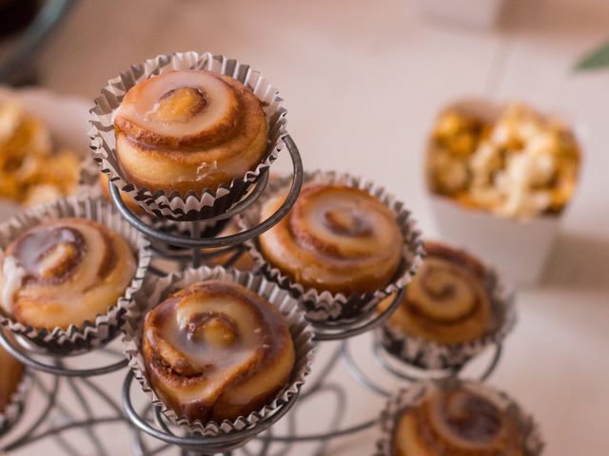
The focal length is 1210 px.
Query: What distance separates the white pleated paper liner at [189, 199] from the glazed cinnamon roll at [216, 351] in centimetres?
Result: 5.3 centimeters
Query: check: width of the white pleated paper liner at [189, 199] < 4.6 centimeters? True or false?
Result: false
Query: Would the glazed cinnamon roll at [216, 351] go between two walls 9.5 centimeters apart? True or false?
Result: true
